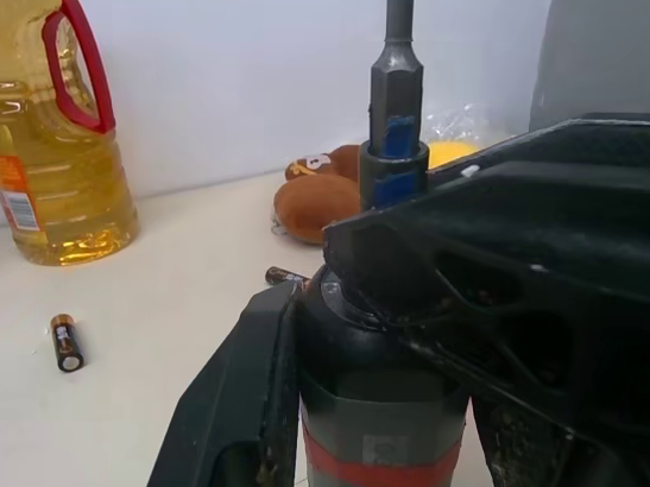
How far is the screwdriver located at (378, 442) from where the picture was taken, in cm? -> 7.9 centimetres
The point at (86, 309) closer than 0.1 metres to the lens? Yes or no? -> no
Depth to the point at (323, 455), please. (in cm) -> 8.7 centimetres
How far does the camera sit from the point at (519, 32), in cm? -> 65.8 centimetres
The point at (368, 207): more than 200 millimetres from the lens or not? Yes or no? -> no
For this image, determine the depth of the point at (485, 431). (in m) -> 0.079 metres
